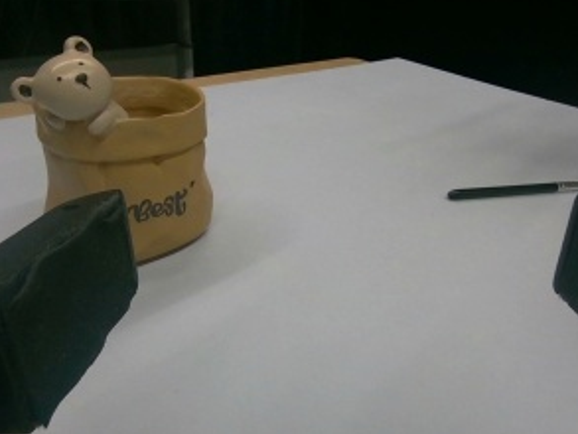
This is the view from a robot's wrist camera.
**Question:** Which one is closer to the lens, the surface at (519,348) or the surface at (208,70), in this image? Use a full sentence.
**Answer:** Comparing how far the surface at (519,348) and the surface at (208,70) are from the camera, the nearer is the surface at (519,348).

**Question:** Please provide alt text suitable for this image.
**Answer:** A bear-adorned tan pot and a thin dark implement on a white tabletop.

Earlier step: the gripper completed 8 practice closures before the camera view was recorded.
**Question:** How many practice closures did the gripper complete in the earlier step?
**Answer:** 8 practice closures

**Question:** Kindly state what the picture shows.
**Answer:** The picture shows a tan, bear-decorated container and a slender dark implement on a white surface, viewed between two dark gripper fingers.

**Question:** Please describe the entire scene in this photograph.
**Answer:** A tan container shaped like a folded sack, with a small white bear figure leaning over its rim, stands on a white surface. A slender dark object with a metallic section lies on the right side, and the dark fingers of a gripper are visible at the left and right edges. The background is dark.

**Question:** How far into the scene is the surface at (375,421), counting from the camera? A rough figure will do. Use a full sentence.
**Answer:** The estimated depth of the surface at (375,421) from the camera is 6 in.

**Question:** Which of the pen at (525,190) and the pot at (129,172) is the camera farther from? Use a full sentence.
**Answer:** As for the pen at (525,190) and the pot at (129,172), the farther away is the pen.

**Question:** dist the pot at (129,172) to the pen at (525,190)? A rough figure will do. Use a full sentence.
**Answer:** The estimated distance from the pen at (525,190) to the pot at (129,172) is 11 in.

